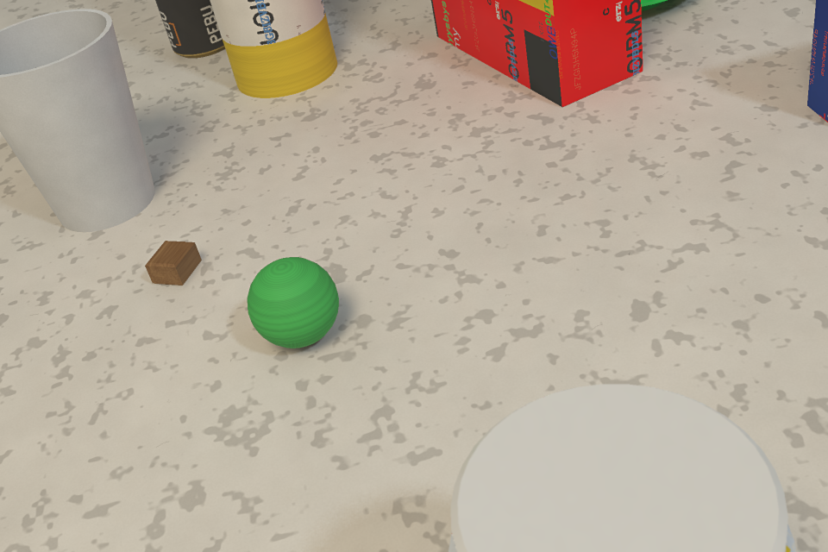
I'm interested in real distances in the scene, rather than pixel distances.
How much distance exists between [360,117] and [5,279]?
241mm

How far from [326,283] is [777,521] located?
10.38 inches

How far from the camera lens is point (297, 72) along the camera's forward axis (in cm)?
66.7

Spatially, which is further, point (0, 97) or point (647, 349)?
point (0, 97)

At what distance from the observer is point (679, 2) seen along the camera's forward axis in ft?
2.243

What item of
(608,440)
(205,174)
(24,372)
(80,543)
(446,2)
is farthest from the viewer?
(446,2)

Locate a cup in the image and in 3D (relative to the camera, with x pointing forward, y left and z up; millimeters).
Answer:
(74, 118), at (523, 186, 86)

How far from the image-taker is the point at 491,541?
217 millimetres

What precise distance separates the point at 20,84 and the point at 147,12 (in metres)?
0.389

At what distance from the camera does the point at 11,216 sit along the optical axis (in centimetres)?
60.7

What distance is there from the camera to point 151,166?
2.055ft

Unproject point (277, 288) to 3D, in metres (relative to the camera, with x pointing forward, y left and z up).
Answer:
(0.428, 0.061, -0.006)

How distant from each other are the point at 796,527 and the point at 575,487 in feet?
0.483

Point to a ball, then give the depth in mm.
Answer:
(292, 302), 427 mm

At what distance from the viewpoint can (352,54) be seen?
0.711 metres

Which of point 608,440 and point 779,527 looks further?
point 608,440

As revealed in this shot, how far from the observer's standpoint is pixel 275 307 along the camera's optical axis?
16.81 inches

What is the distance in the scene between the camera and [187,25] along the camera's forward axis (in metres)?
0.737

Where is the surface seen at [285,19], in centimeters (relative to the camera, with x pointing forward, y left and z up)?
(64.4, 8.7, 17.3)
